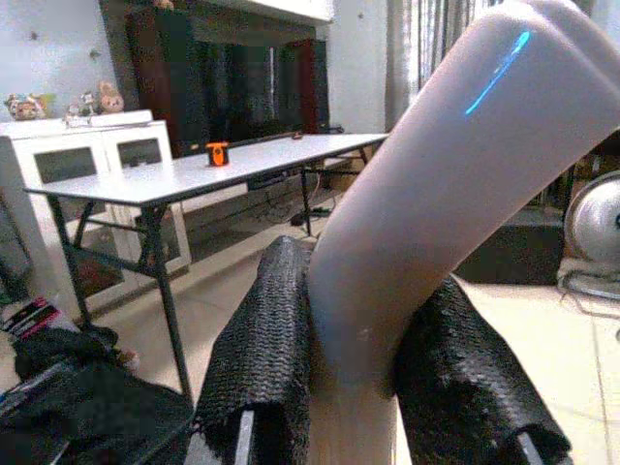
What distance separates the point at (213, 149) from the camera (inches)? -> About 54.3 in
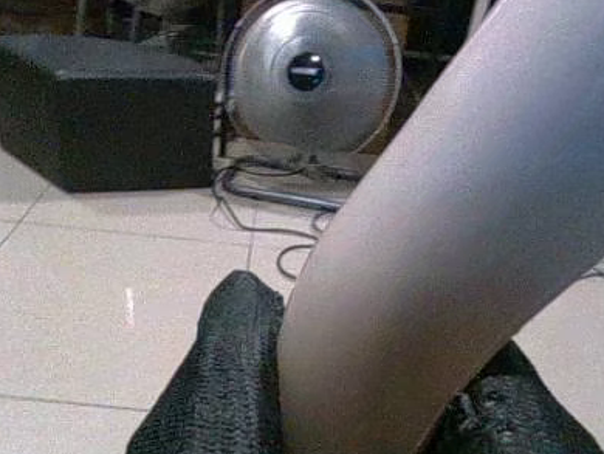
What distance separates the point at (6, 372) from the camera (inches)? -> About 37.0 in
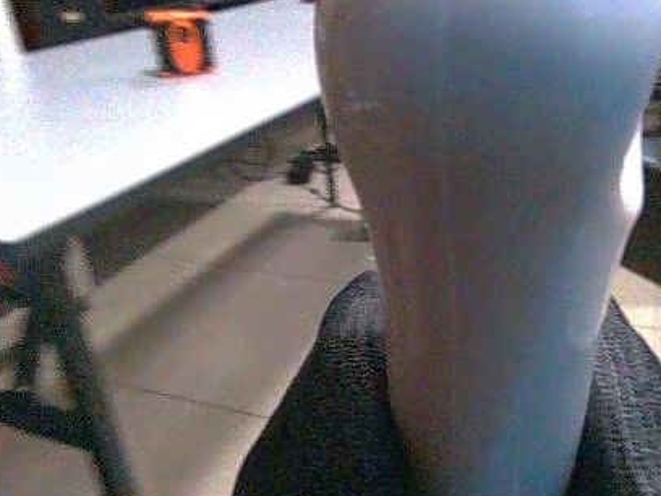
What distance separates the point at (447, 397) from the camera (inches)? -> About 2.4 in
